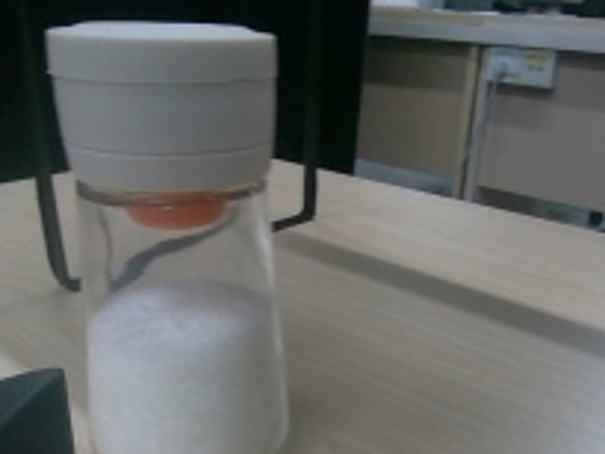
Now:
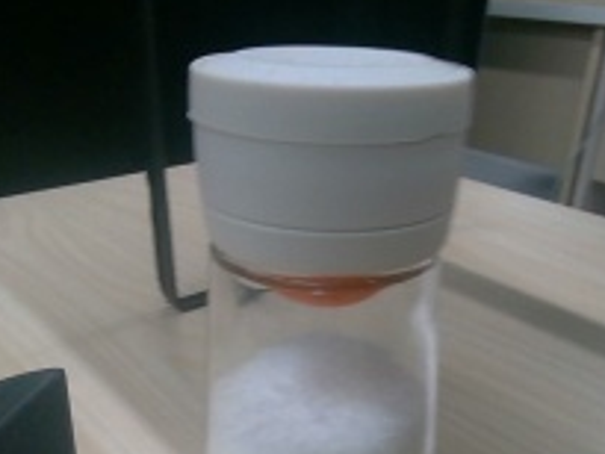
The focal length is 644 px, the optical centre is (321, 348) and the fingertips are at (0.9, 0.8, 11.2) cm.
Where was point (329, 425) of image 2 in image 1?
[186, 329]
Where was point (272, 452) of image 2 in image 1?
[140, 354]
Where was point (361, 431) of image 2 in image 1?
[213, 331]
